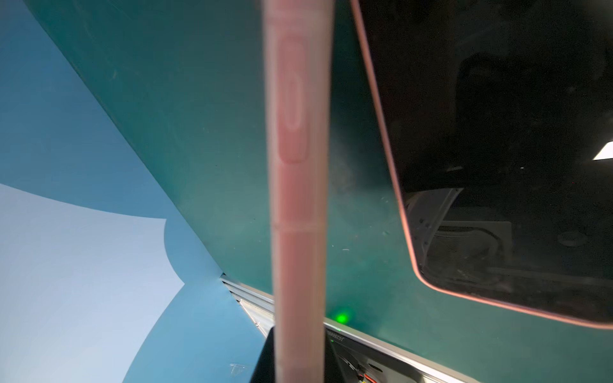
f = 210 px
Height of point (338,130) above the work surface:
0 mm
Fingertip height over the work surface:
70 mm
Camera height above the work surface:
97 mm
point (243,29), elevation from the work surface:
0 mm
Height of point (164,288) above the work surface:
91 mm
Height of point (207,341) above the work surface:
99 mm
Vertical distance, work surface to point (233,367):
98 mm
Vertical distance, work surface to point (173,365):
157 mm
